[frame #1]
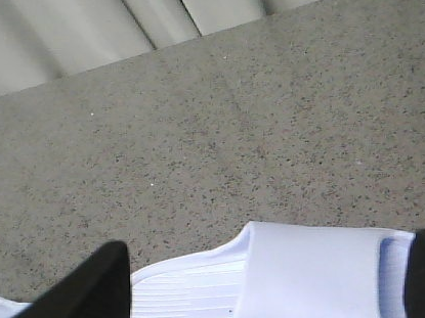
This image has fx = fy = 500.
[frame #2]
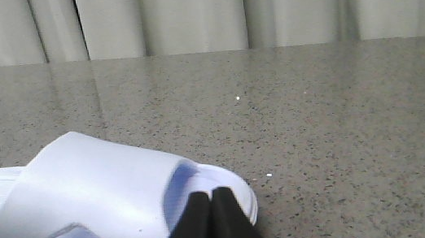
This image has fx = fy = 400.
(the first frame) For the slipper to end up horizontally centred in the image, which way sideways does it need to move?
left

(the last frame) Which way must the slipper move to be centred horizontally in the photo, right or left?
right

